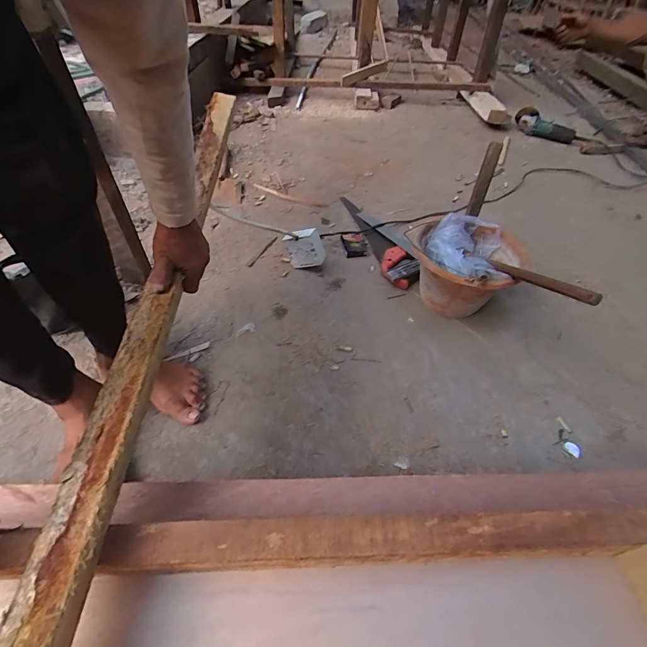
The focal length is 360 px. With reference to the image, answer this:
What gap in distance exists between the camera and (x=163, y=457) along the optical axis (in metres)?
0.63

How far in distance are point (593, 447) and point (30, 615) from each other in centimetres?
85.8

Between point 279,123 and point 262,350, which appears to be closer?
point 262,350

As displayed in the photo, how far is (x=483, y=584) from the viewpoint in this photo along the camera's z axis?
414 mm

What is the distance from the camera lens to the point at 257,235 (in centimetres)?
108.4

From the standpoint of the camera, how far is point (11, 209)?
1.408 ft

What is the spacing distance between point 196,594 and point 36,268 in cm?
48.0

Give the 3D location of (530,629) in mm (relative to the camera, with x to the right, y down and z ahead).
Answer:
(226, 334, 390)

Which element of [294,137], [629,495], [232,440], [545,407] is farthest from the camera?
[294,137]

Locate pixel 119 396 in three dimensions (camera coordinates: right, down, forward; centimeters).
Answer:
(-23.3, 8.4, 40.8)

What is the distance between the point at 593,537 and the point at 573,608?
0.303 ft

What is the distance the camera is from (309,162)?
4.702 ft

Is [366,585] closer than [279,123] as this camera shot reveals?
Yes

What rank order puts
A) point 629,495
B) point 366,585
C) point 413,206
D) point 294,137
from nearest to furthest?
point 366,585
point 629,495
point 413,206
point 294,137

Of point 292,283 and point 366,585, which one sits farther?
point 292,283

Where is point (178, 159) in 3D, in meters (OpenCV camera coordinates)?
(-0.179, -0.203, 0.441)

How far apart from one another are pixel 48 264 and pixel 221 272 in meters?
0.49

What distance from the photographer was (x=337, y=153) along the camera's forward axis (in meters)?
1.53

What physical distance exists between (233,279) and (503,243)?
2.242ft

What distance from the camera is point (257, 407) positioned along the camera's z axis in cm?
71.7

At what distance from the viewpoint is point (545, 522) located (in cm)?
38.5

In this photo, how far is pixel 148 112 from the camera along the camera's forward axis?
0.38 m

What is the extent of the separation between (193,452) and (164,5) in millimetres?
618
